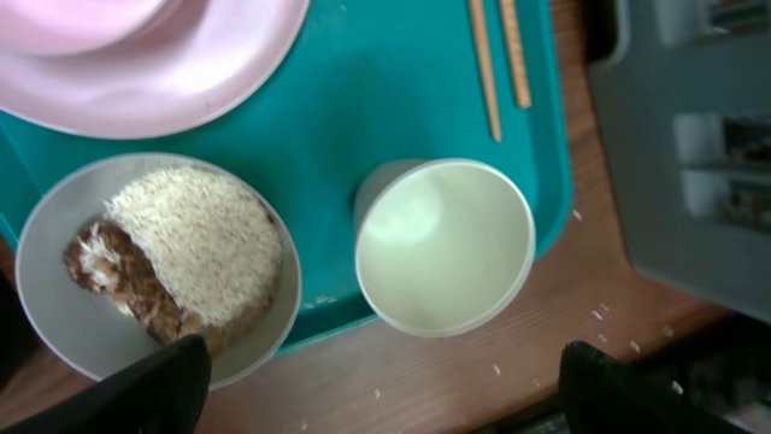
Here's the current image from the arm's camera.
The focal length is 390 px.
Would you need to add to the smaller pink dish at x=49, y=28's x-coordinate to reach the centre's x?
A) no
B) yes
B
If something struck the white bowl at x=98, y=338 on its left as seen in the photo, would the white bowl at x=98, y=338 move toward the middle or the edge of the frame?
A) the middle
B) the edge
A
